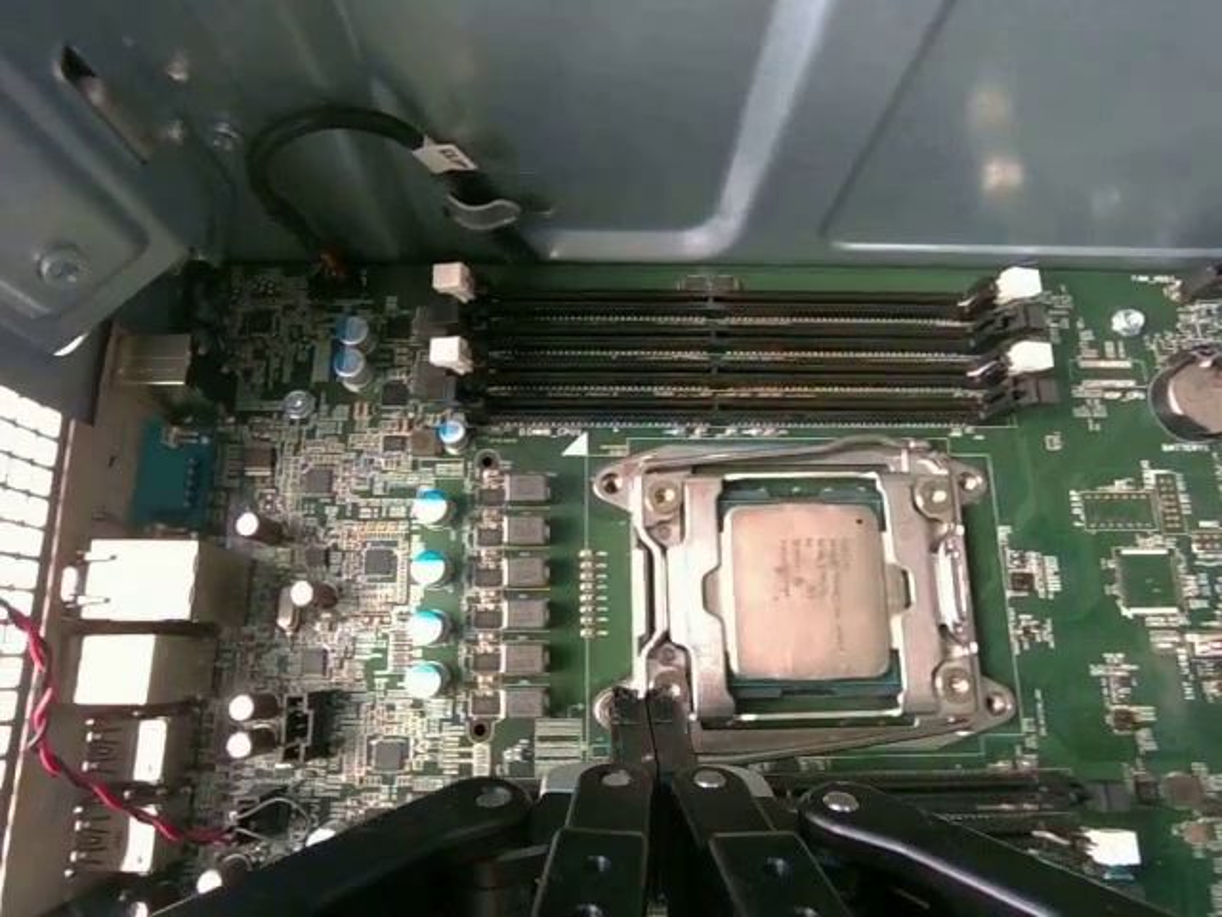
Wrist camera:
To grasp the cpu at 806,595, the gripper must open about 0.041 meters.
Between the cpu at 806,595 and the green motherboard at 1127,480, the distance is 0.098 meters.
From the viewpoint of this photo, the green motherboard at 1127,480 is 0.203 meters away.
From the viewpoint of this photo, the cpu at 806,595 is 0.185 meters away.
